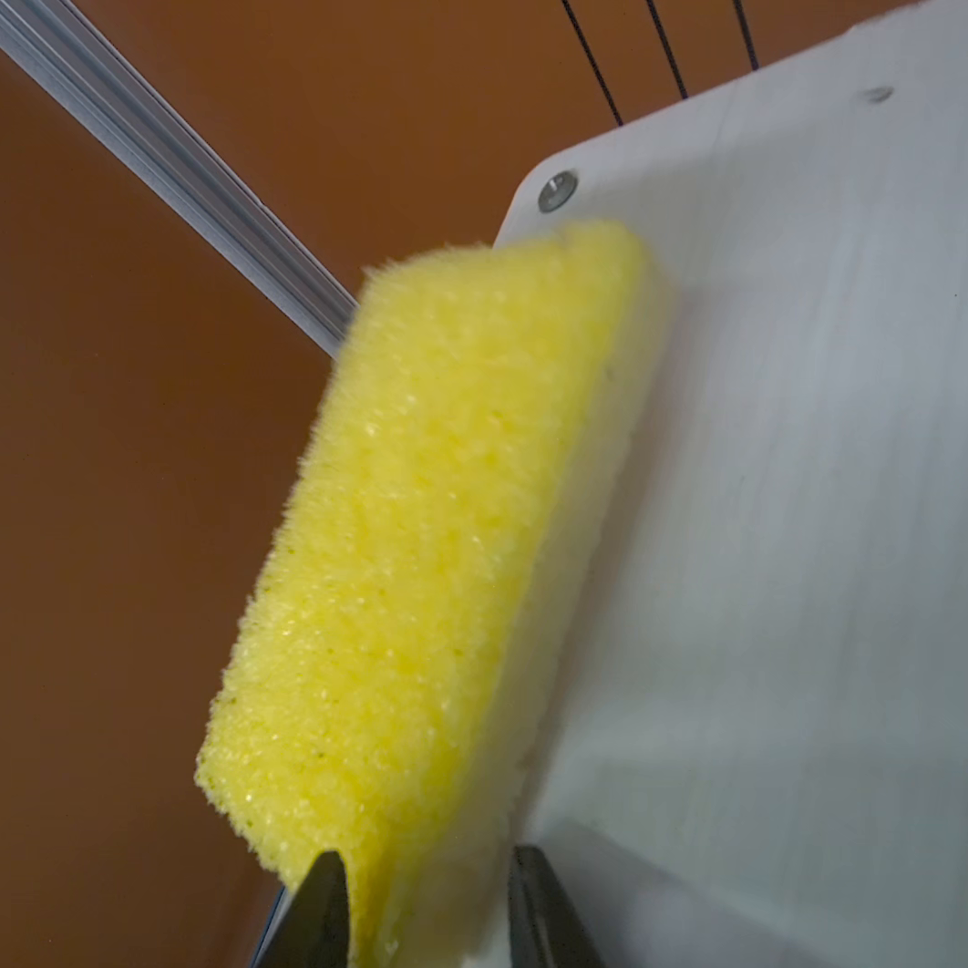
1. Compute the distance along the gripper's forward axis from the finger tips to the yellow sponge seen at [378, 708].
1.8 cm
